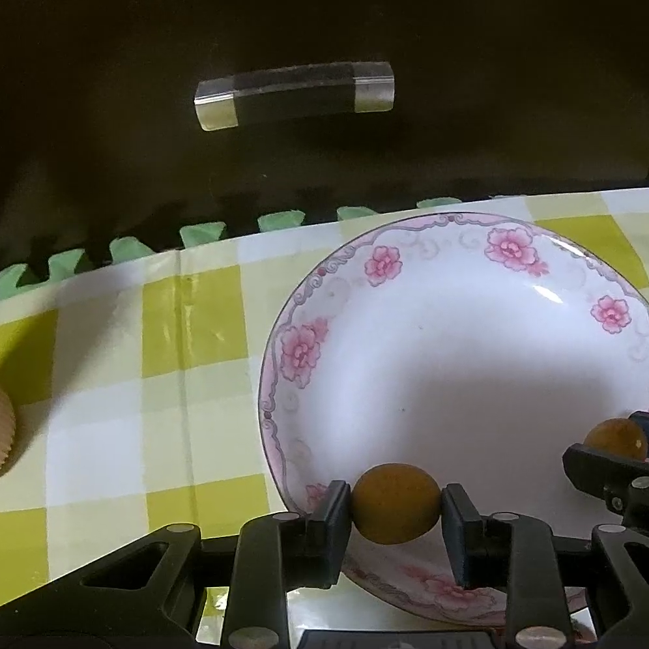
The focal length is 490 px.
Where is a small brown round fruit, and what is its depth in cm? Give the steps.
Pixel: (395, 502)
Opposite edges: (395, 463), (395, 543)
Size in pixels = 543 - 463 = 80 px
Physical size: about 2.5 cm
Distance = focal length * physical size / size in pixels = 490 * 2.5 / 80 = 15.3 cm
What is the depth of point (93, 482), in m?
0.186
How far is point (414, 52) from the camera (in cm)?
18.9
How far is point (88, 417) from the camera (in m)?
0.199
